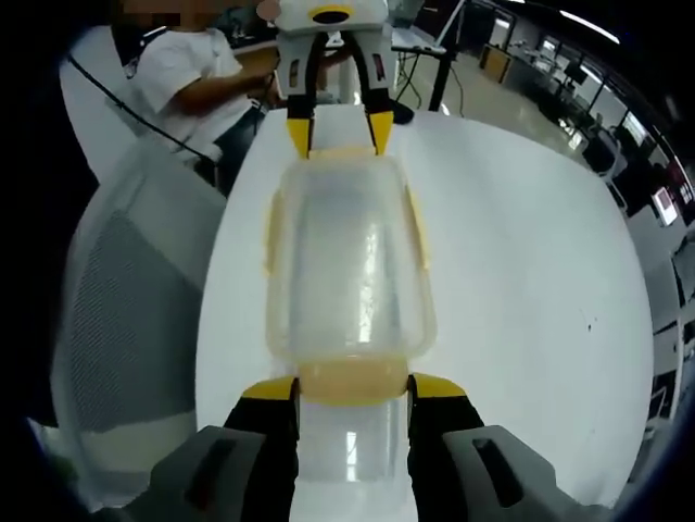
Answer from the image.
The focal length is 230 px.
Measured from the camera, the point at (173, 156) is 0.213 meters away.
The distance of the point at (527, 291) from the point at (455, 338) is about 0.136 meters.
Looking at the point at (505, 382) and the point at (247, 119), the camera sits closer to the point at (505, 382).
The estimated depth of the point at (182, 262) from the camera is 0.240 meters.
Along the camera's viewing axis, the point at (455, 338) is 0.226 meters out.
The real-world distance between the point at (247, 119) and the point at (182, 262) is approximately 0.533 meters.
